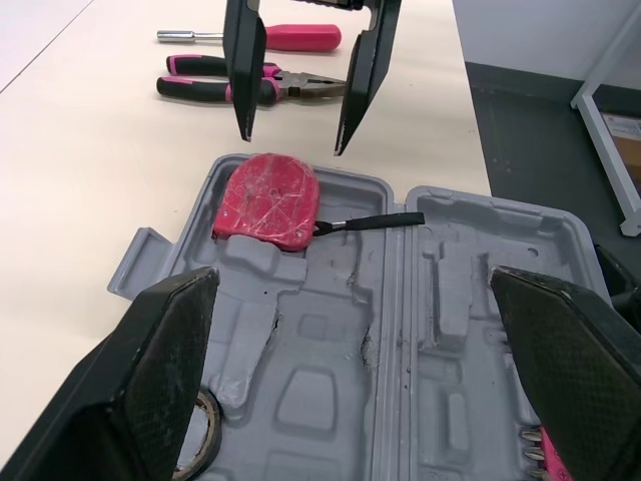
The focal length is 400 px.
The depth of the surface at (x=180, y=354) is 73 millimetres.
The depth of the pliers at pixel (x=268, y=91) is 320 millimetres.
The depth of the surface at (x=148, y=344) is 62 millimetres.
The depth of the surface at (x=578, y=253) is 245 millimetres.
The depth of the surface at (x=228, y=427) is 178 millimetres.
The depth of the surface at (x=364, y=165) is 294 millimetres.
